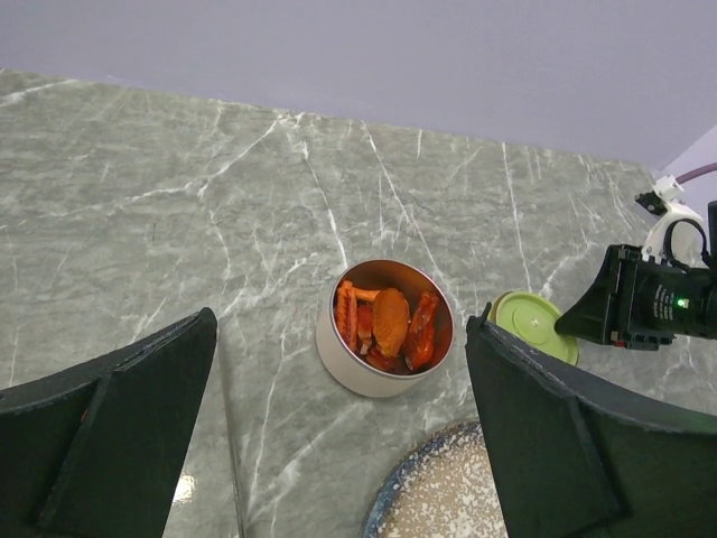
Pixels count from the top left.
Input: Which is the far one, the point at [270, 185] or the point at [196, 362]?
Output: point at [270, 185]
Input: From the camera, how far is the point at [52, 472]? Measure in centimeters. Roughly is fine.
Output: 7
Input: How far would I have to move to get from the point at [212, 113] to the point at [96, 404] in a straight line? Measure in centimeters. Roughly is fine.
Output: 52
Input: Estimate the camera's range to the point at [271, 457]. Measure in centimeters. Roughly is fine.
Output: 35
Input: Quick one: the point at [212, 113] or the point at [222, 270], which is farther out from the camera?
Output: point at [212, 113]
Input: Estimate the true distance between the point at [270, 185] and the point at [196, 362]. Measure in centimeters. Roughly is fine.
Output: 39
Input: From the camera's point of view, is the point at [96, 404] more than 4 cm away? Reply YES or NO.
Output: YES
